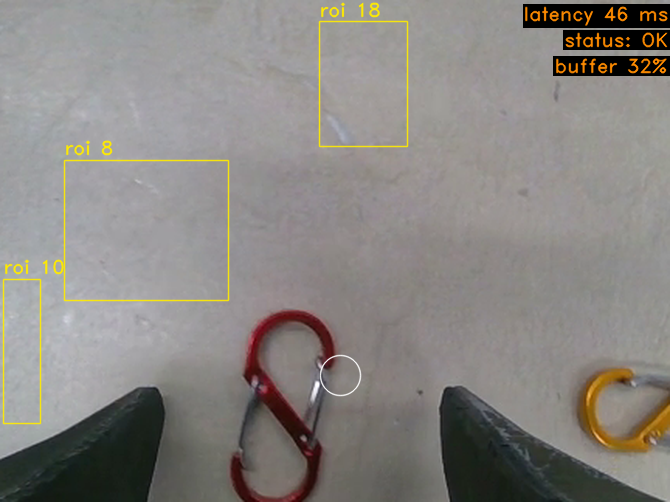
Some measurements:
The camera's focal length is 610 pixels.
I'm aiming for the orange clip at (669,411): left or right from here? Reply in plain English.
The orange clip at (669,411) is positioned to the gripper's right.

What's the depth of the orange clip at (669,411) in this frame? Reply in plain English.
The z-distance from the camera to the orange clip at (669,411) is 6.4 inches.

